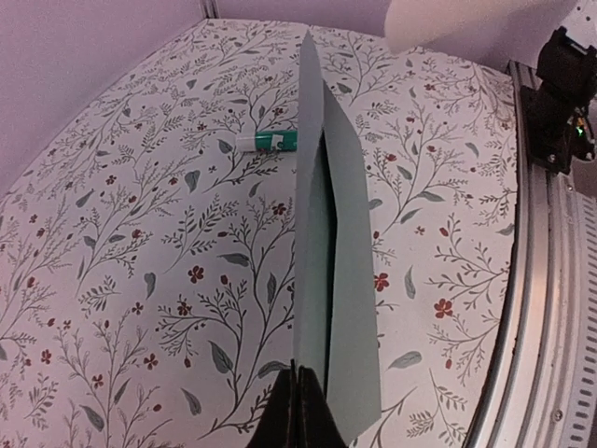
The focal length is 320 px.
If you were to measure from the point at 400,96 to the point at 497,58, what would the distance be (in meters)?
0.311

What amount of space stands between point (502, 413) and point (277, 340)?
0.669 feet

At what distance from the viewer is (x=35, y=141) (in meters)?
0.438

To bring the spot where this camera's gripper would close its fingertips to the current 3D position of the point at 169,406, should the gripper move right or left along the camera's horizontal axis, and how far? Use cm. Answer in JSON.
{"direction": "left", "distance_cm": 10.6}

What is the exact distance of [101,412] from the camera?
215 mm

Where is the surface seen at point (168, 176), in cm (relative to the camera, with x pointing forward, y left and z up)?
(36.3, 15.4, 5.2)

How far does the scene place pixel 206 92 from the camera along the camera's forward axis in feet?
1.504

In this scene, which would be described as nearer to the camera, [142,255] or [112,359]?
[112,359]

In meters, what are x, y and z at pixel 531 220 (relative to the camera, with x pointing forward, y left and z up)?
(0.290, -0.264, -0.001)

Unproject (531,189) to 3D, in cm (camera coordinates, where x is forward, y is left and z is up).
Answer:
(31.2, -28.5, 3.7)

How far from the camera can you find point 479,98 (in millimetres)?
412

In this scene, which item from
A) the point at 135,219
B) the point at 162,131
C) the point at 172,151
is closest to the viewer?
the point at 135,219

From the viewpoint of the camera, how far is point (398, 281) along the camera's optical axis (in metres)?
0.269

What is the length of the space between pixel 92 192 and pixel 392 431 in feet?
1.406

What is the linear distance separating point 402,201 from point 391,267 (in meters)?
0.078

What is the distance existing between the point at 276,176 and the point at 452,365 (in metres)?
0.257

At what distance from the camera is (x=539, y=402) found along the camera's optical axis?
187 mm

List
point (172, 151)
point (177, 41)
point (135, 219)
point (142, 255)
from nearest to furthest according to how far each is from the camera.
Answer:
1. point (142, 255)
2. point (135, 219)
3. point (172, 151)
4. point (177, 41)

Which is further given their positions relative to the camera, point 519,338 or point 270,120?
point 270,120

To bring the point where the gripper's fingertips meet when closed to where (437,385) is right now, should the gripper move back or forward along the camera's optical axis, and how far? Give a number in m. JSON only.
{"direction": "forward", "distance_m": 0.121}

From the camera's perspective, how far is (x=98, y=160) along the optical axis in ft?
1.308

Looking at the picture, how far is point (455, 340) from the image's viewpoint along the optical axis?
23.3 cm

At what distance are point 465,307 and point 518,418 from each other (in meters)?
0.115

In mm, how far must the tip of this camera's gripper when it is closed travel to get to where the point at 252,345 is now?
167

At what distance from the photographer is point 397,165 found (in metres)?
0.344

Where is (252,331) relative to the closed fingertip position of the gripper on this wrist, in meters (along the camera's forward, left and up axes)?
(0.161, 0.037, -0.042)

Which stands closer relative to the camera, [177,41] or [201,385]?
[201,385]
